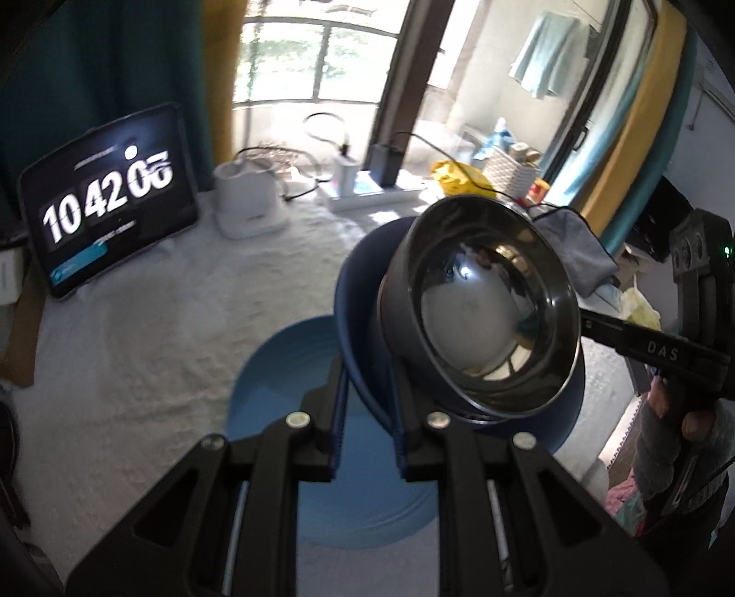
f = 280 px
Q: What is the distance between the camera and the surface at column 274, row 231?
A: 36.0 cm
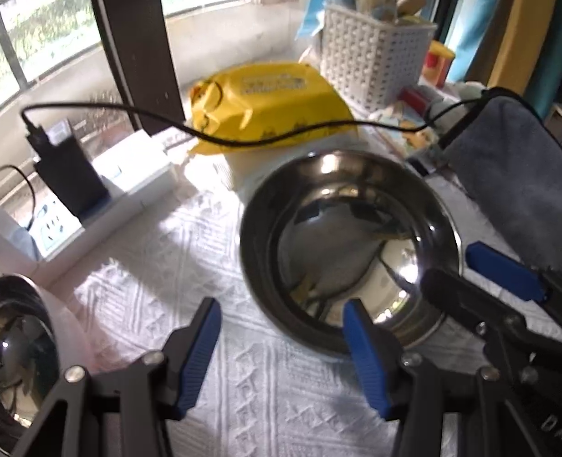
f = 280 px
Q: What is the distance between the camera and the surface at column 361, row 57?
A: 23.7 cm
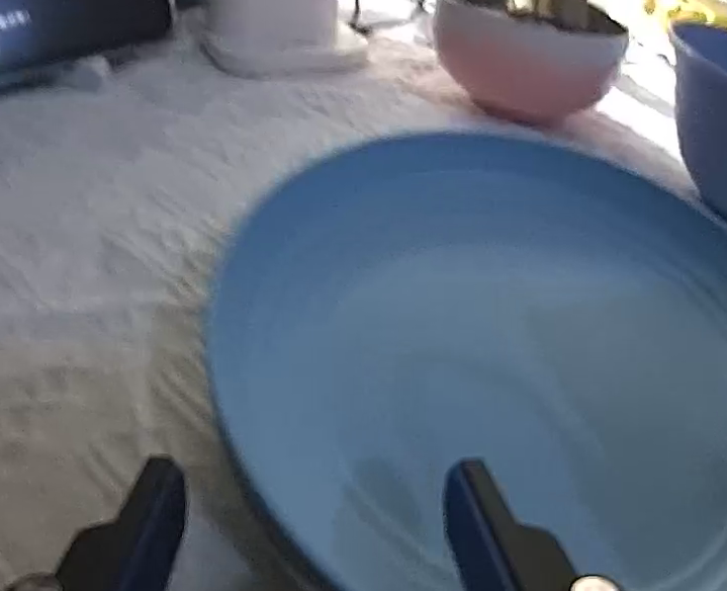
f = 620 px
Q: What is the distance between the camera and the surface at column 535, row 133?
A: 33.7 cm
